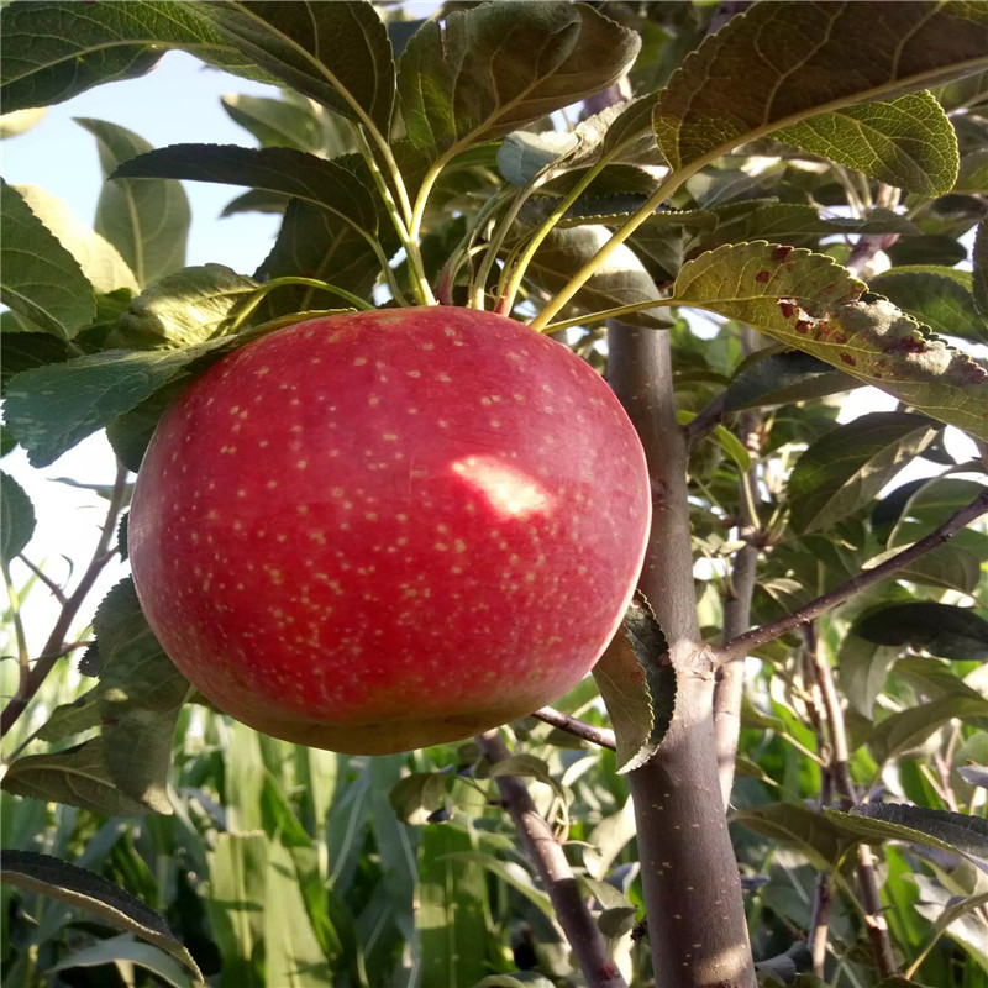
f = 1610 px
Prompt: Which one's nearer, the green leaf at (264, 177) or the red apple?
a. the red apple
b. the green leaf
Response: a

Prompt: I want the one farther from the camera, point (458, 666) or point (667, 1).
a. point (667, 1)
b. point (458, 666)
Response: a

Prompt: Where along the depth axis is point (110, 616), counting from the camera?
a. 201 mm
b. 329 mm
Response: b

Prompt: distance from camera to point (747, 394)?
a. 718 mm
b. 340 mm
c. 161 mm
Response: b

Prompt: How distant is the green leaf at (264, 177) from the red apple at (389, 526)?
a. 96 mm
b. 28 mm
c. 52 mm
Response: a

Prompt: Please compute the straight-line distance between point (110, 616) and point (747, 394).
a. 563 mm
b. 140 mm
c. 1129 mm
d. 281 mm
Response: b

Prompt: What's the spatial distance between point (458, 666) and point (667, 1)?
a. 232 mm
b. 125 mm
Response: a

